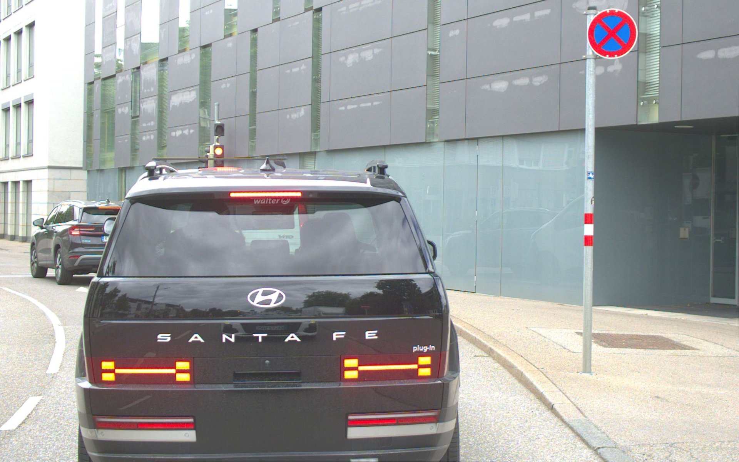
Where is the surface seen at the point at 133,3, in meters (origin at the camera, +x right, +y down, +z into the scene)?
(-8.03, -7.60, 45.30)

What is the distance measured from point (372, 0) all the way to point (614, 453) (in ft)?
67.8

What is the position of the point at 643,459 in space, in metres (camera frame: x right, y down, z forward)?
(1.66, 1.39, 7.92)

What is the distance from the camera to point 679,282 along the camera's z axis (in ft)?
69.7

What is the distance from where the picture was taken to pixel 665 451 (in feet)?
26.6

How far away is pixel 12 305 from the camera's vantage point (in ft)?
66.2

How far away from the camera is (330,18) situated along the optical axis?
3005 centimetres

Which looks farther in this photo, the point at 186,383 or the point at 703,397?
the point at 703,397

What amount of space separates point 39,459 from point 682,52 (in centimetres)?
1291

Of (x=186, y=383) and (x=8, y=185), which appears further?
(x=8, y=185)

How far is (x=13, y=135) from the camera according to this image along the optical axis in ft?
212

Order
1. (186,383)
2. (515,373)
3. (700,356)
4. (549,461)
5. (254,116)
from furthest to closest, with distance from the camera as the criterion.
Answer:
(254,116) > (700,356) > (515,373) > (549,461) > (186,383)

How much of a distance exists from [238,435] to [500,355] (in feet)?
24.7

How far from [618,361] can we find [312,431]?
7.03m

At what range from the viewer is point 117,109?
47257 mm

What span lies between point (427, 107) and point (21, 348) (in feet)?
41.2

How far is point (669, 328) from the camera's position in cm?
1654

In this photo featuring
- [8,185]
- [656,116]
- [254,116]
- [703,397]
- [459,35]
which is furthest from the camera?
[8,185]

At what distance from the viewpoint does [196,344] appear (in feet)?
18.9

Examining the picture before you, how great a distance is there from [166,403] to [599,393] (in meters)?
5.32

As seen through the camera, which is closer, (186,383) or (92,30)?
(186,383)

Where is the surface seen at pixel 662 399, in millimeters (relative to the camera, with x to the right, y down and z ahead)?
(2247, 1308, 10027)

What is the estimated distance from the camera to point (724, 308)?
2066 cm
